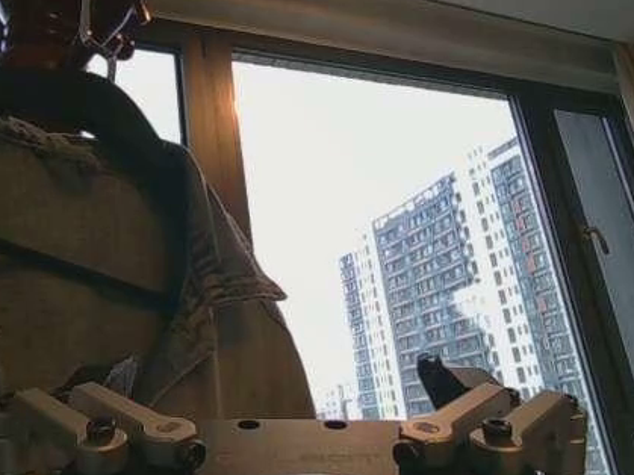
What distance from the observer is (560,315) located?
234.7 cm

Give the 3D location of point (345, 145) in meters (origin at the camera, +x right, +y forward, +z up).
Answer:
(0.101, 2.132, 0.328)

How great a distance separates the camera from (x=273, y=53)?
6.644 ft

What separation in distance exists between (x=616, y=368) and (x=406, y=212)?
0.985 m

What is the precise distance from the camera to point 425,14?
2242 mm

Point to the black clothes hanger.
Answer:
(61, 91)

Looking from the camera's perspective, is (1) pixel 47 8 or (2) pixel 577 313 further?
(2) pixel 577 313

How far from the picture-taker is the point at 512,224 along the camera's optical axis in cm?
239.4

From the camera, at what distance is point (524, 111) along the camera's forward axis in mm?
2582

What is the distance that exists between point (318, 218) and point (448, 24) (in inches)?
37.09

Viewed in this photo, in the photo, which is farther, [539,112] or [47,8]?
[539,112]

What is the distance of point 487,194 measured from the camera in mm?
2386

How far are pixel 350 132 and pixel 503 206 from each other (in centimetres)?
70.1

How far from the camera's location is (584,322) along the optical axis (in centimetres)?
232.7

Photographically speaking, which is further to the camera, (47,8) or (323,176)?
(323,176)

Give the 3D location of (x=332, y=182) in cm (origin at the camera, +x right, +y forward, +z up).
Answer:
(5.1, 205.3, 19.1)

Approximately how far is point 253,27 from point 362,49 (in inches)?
17.75

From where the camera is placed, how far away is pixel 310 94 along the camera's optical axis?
83.71 inches
